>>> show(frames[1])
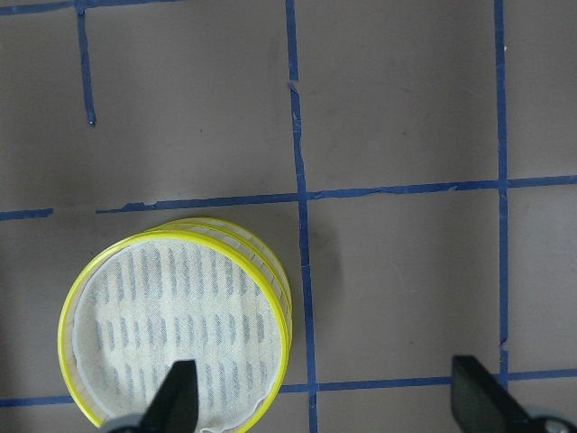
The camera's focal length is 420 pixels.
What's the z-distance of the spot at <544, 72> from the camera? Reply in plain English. From the viewpoint of this photo, the spot at <544, 72> is 47.5 cm away.
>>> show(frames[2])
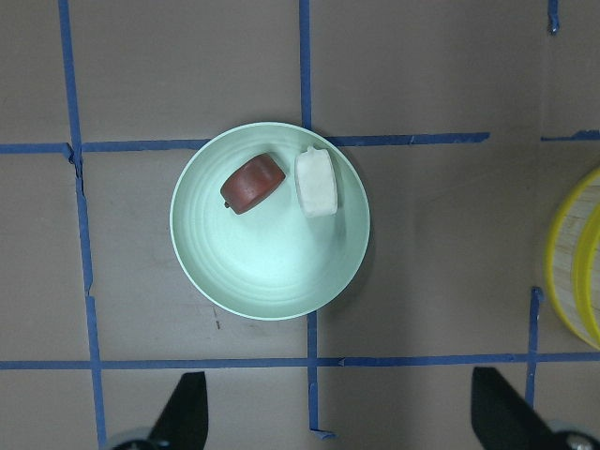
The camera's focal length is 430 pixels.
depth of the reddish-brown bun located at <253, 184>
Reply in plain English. The camera sees the reddish-brown bun located at <253, 184> at a depth of 41.0 cm.
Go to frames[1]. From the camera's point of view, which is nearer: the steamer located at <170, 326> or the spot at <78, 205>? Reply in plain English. Comparing the steamer located at <170, 326> and the spot at <78, 205>, the smaller distance from the camera belongs to the steamer located at <170, 326>.
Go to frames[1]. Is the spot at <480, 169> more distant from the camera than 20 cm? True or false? True
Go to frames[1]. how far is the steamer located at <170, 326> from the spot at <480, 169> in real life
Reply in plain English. From the spot at <480, 169> to the steamer located at <170, 326> it is 38.6 cm.
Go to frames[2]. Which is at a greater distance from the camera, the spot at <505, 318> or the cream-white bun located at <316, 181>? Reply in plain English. Comparing the cream-white bun located at <316, 181> and the spot at <505, 318>, the more distant object is the spot at <505, 318>.
